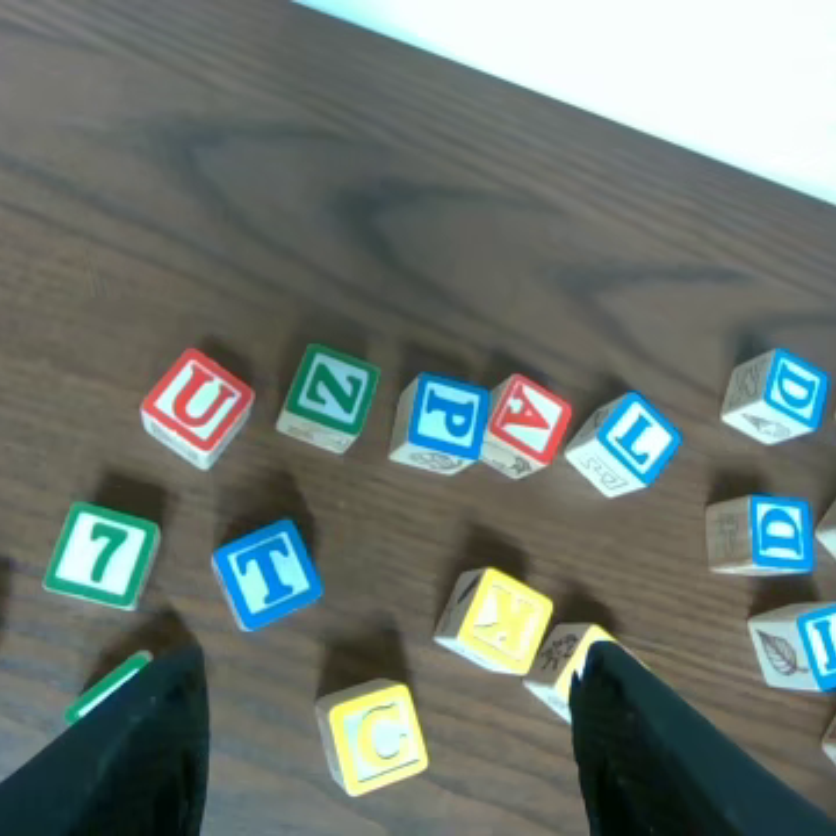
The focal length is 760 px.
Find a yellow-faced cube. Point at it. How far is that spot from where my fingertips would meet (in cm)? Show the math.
Where the fingertips would meet: pixel (378, 686), depth ≈ 9.5 cm
Yellow-faced cube: pixel (368, 716), depth ≈ 25.8 cm
Forward = object depth − fingertip depth = 25.8 − 9.5 = 16.3 cm
Right of the fingertips ≈ -0.5 cm
Down from the fingertips ≈ 6.8 cm
Straight-line distance = √(forward² + right² + down²) = √(16.3² + (-0.5)² + 6.8²) = 17.7 cm
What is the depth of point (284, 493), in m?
0.302
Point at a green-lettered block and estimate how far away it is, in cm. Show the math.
Location: (98, 570)
Edges: (58, 543), (149, 570)
Apparent size = √((149 − 58)² + (570 − 543)²) = 95 px
Actual size ≈ 3.1 cm
Distance from the camera = focal length × actual size / apparent size = 760 × 3.1 / 95 = 24.8 cm
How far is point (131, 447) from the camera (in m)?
0.292
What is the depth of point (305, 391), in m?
0.284
